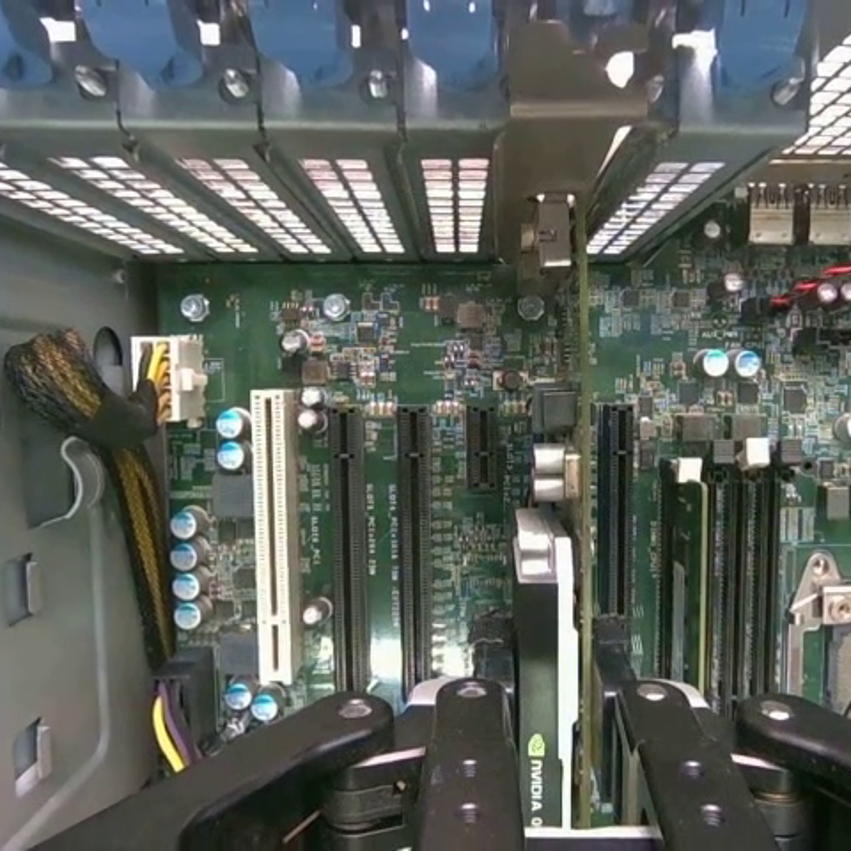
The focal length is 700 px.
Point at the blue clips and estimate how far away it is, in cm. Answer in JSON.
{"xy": [300, 45], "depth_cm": 9.1}
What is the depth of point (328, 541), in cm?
21.4
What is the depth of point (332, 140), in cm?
10.8
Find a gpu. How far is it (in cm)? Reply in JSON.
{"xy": [543, 601], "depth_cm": 13.6}
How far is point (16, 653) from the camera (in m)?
0.152
